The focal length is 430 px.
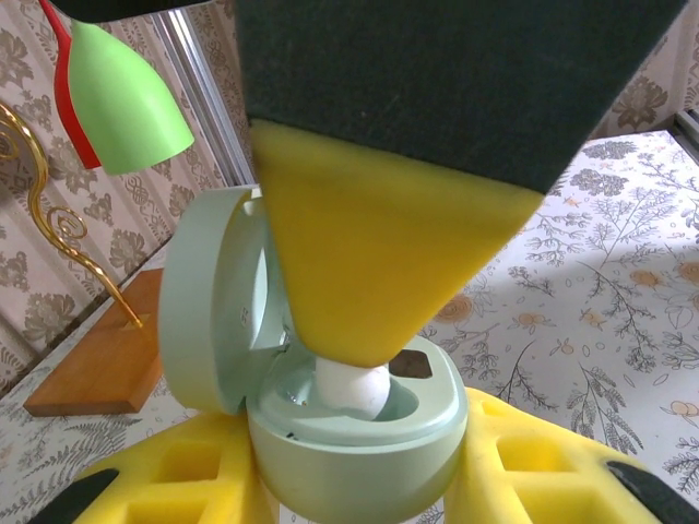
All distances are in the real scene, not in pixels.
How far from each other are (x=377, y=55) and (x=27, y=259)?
585 mm

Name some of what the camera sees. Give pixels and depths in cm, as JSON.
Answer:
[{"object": "mint case", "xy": [362, 459], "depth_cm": 5.9}, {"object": "white earbud", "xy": [353, 391], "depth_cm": 6.7}]

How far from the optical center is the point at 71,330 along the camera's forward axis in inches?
20.85

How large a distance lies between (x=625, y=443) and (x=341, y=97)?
0.291m

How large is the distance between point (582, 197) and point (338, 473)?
1.644 feet

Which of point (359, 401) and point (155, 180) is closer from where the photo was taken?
point (359, 401)

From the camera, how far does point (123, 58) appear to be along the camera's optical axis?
0.340 metres

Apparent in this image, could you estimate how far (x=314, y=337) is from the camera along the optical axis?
63 millimetres

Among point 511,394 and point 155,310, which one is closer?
point 511,394

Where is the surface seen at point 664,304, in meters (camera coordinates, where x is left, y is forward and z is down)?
(-0.241, 0.326, 0.032)

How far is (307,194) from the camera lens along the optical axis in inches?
1.87

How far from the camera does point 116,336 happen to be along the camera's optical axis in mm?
449

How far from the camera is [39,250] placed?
0.501 meters

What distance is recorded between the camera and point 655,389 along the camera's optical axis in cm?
27.2

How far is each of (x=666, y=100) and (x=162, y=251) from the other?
0.756 metres

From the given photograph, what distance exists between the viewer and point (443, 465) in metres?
0.065

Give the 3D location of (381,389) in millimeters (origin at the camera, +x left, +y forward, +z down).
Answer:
(-5, 70, 21)

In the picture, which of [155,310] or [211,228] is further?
[155,310]
